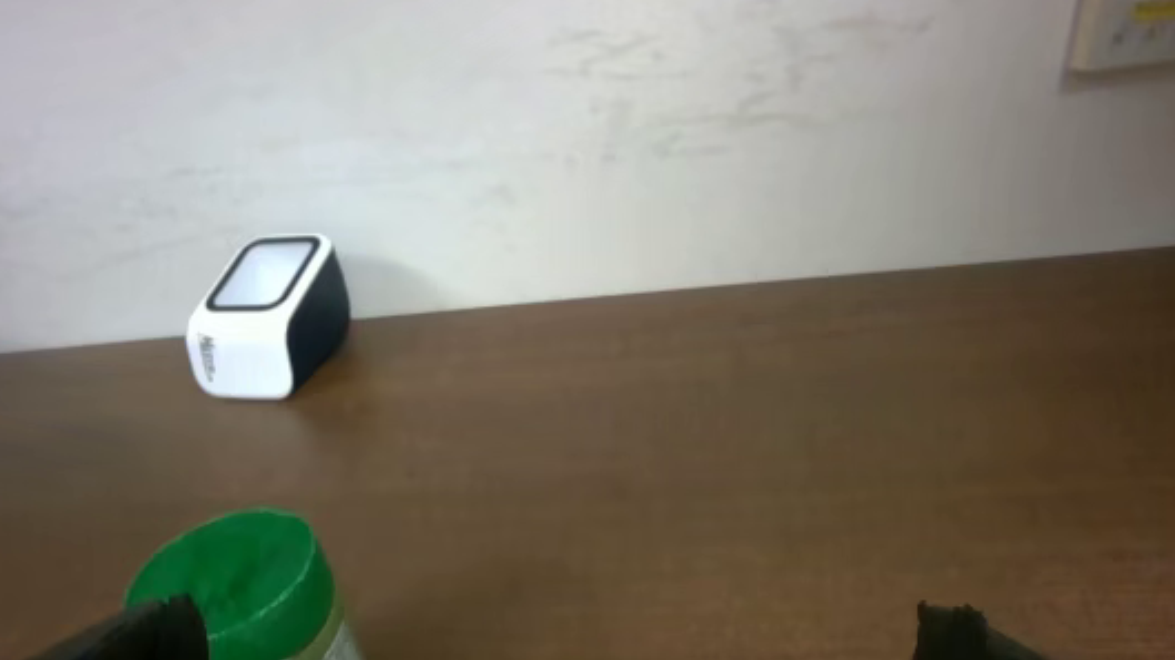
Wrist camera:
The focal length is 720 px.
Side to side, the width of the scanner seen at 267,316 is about 0.122 metres.
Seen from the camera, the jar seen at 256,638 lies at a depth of 0.231 metres.
